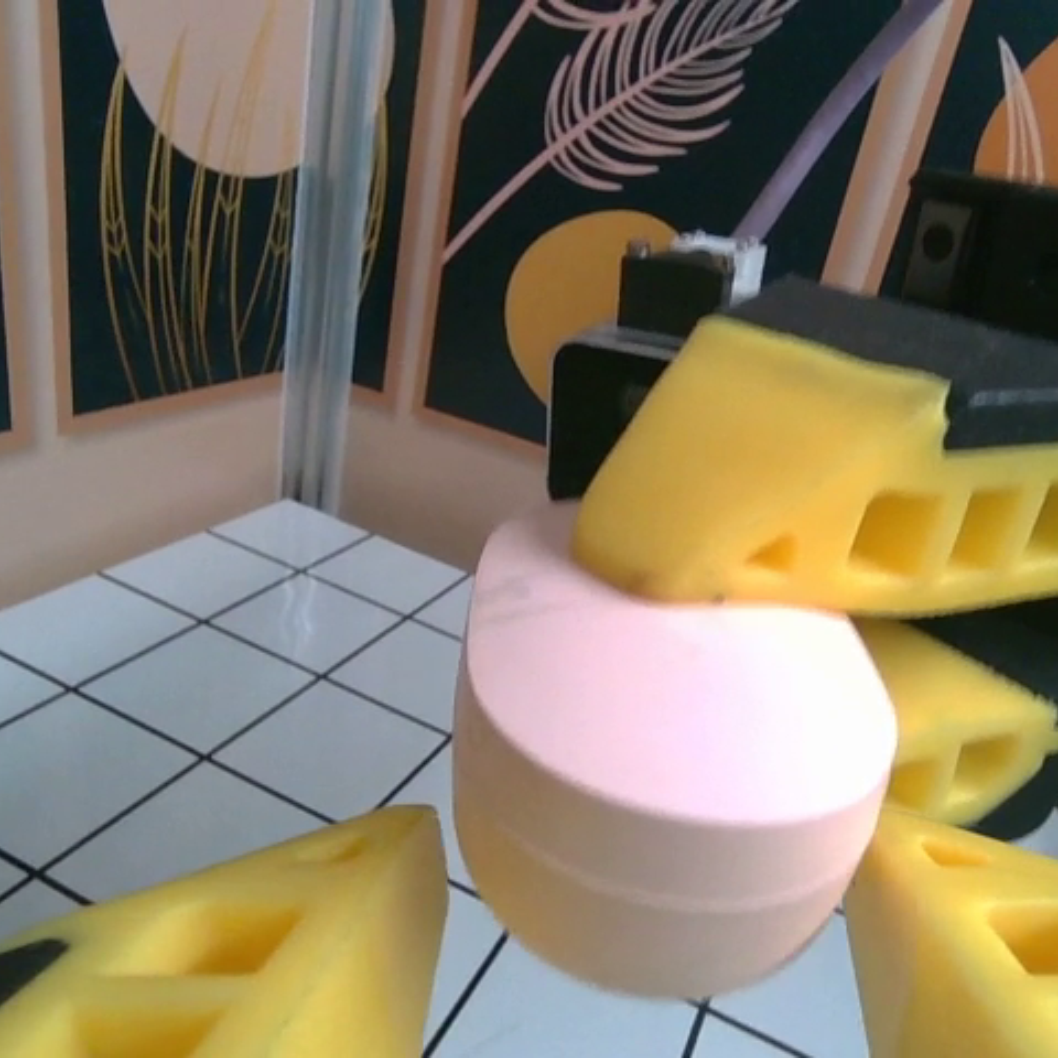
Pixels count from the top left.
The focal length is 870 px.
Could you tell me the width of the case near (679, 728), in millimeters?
Approximately 37 millimeters
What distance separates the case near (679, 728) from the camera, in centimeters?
Approximately 7.1 centimeters
